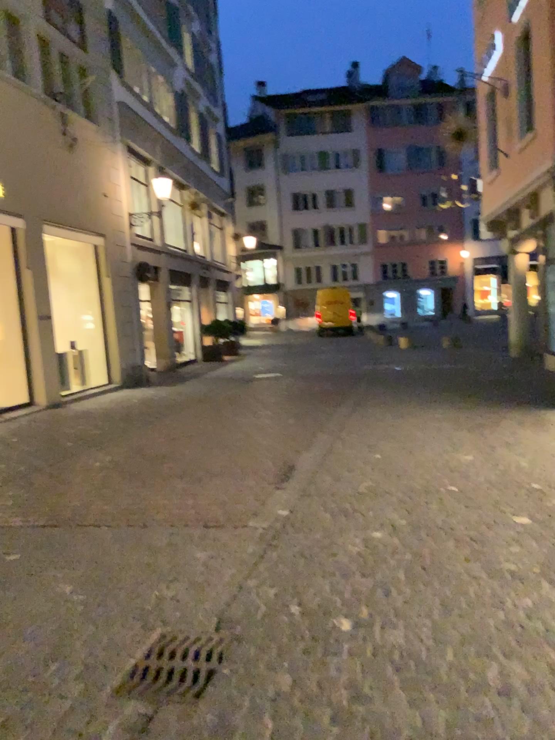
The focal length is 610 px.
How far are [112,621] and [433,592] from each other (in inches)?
59.6

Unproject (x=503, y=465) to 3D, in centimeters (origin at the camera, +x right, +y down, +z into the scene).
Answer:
(173, 79, 462)

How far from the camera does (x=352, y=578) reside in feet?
10.2

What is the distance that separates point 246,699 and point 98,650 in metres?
0.75

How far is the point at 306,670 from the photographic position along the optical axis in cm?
233

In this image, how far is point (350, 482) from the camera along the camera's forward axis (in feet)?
15.2

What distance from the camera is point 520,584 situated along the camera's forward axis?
2865 mm

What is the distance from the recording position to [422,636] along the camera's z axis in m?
2.47

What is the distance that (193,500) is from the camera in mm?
4602

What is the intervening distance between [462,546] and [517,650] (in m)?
1.04

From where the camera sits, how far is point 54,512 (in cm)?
458

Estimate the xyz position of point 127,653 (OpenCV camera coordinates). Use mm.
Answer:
(-631, 1234, 2562)

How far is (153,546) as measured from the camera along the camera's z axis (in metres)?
3.78

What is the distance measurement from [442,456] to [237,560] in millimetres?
2220

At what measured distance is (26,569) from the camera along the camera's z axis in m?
3.52

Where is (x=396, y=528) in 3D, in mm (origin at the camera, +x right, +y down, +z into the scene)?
(734, 1024, 3707)
